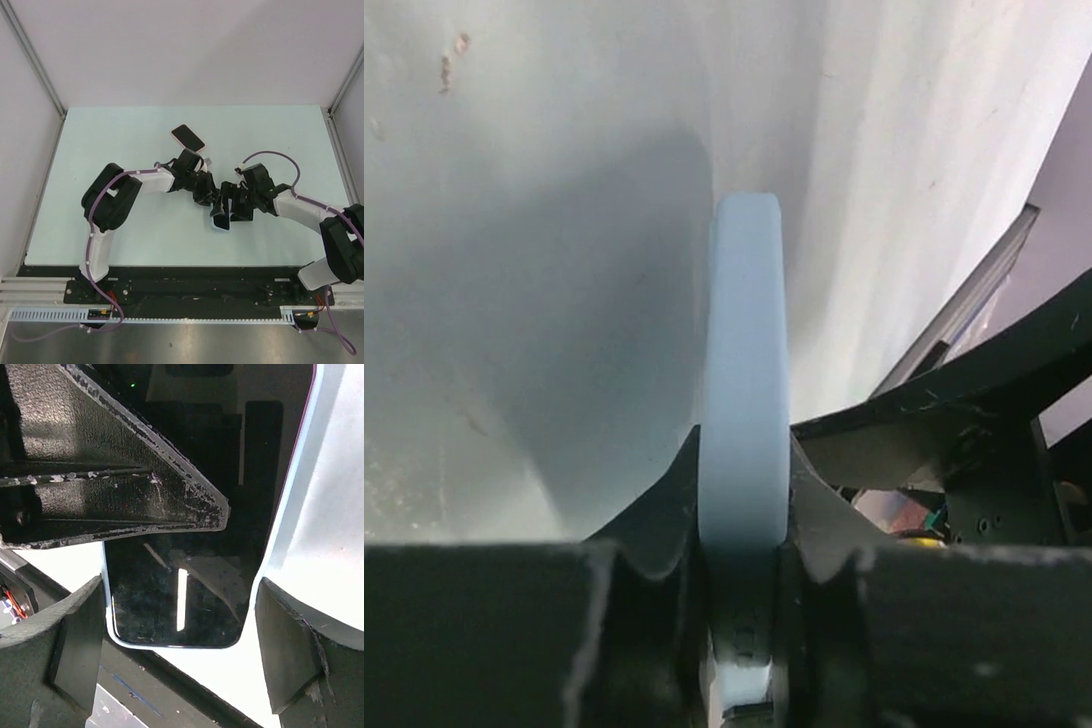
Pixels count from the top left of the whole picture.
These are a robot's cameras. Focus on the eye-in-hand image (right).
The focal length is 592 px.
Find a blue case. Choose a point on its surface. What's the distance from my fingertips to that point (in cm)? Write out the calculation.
Where the fingertips would meet: at (739, 433), depth ≈ 14.9 cm
Blue case: at (745, 347), depth ≈ 9.2 cm
Forward = object depth − fingertip depth = 9.2 − 14.9 = -5.7 cm
Right of the fingertips ≈ 0.2 cm
Down from the fingertips ≈ -2.0 cm
Total distance = √(forward² + right² + down²) = √((-5.7)² + 0.2² + (-2.0)²) = 6.0 cm
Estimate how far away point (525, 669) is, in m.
0.031
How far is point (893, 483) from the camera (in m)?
0.205
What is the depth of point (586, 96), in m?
0.096
